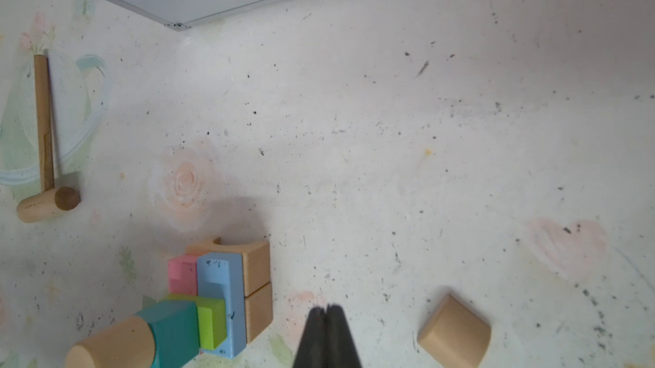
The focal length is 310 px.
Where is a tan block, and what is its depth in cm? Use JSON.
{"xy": [455, 335], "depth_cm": 17.7}
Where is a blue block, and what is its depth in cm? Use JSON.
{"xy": [173, 319], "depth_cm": 18.2}
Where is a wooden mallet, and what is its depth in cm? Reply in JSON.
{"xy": [41, 206], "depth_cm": 32.8}
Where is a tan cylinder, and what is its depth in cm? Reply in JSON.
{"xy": [111, 358], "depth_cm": 15.0}
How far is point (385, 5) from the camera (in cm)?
21.0
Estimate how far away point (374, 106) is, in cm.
21.2
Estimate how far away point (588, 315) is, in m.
0.165
